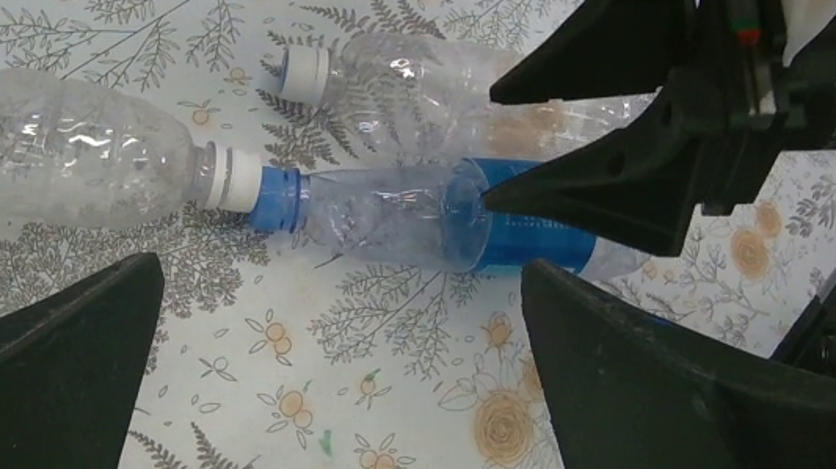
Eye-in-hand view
Query: If a vertical crop line were drawn between the bottle located at 35,145 and the white cap located at 306,65, which side, right or left, should you keep to retain the bottle located at 35,145?
Result: Left.
Query: Sliding the white cap located at 306,65 away from the bottle located at 35,145? Push it right or left, as the camera sees it?
Result: Right.
